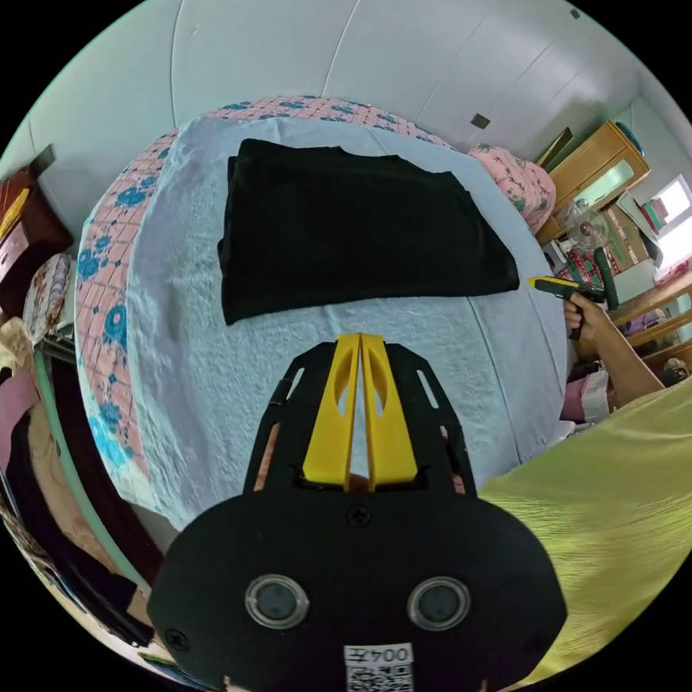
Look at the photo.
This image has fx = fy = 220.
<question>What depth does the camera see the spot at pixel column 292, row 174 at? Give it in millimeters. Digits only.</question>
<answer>359</answer>
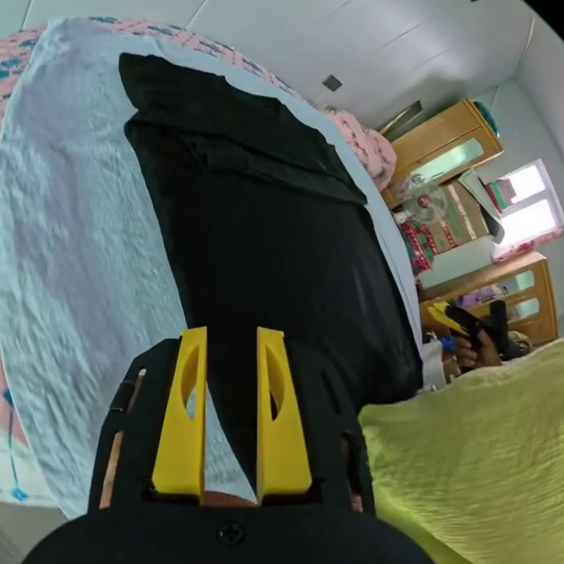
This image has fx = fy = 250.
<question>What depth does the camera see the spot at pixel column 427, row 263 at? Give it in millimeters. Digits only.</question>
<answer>3104</answer>
